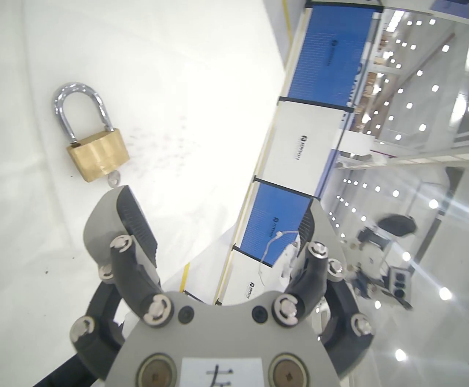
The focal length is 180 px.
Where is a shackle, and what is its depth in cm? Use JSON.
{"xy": [70, 88], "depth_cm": 12.4}
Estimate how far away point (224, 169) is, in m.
0.434
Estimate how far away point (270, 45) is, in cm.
39.9
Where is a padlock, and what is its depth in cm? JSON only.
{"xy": [96, 155], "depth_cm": 15.0}
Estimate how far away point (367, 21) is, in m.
2.181
